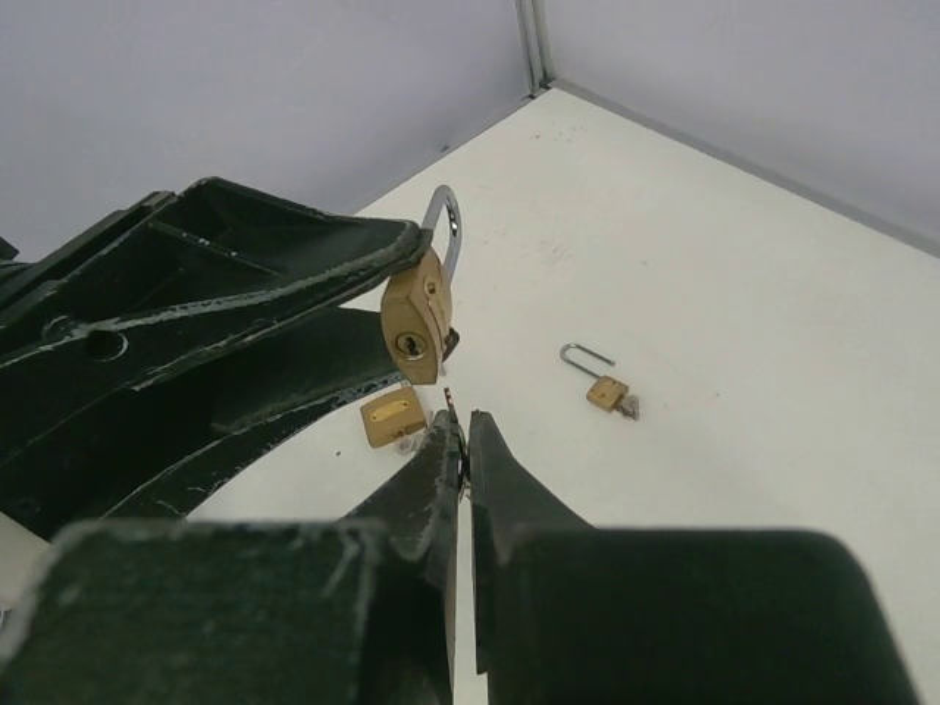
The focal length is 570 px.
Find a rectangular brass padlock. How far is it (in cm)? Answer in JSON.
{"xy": [392, 417], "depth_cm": 54.2}
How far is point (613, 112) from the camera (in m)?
0.78
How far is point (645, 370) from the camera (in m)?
0.53
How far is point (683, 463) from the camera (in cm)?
46.9
